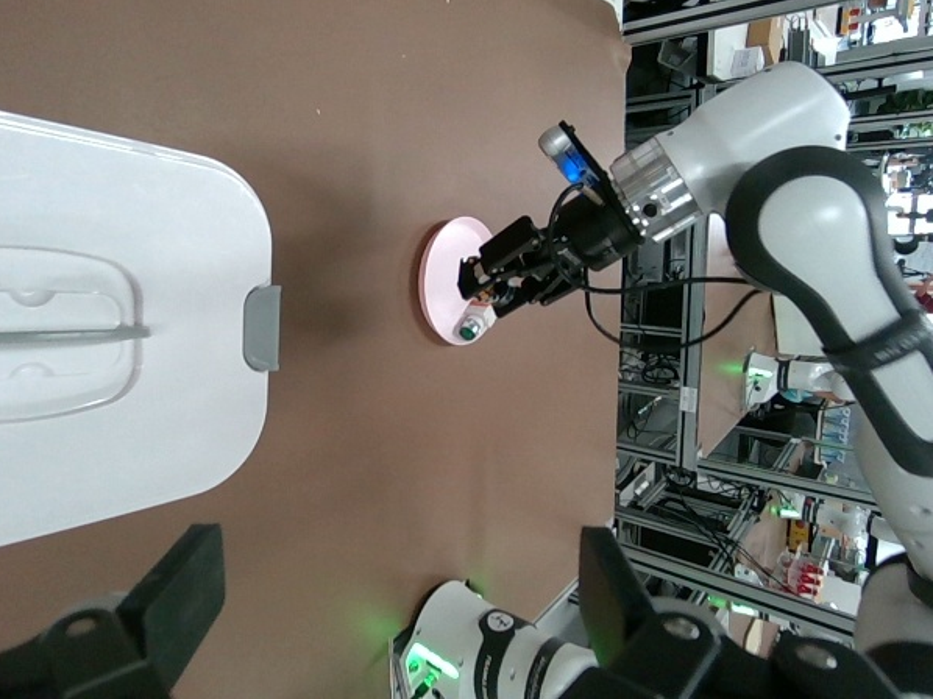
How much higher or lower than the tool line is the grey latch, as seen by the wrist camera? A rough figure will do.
5 cm up
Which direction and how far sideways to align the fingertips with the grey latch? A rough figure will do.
12 cm to the left
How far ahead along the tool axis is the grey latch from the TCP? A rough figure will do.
Approximately 29 cm
